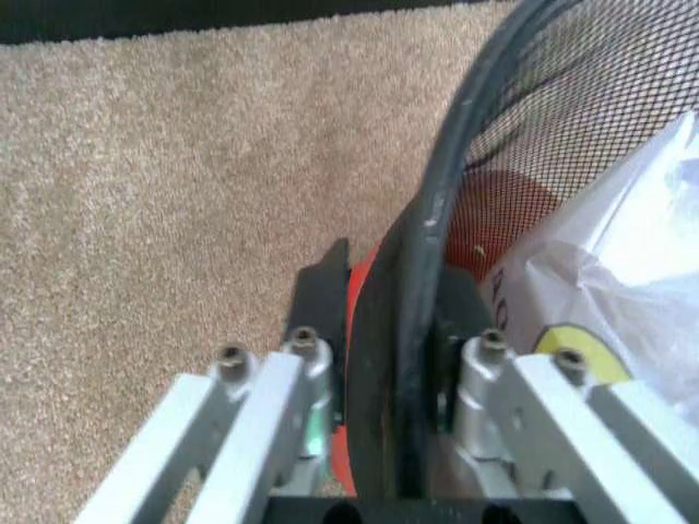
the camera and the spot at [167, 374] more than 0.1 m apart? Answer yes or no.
yes
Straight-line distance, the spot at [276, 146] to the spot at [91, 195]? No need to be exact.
approx. 0.16 m
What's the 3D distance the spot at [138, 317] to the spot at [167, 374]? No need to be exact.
approx. 0.04 m
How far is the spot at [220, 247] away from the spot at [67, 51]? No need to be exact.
approx. 0.18 m
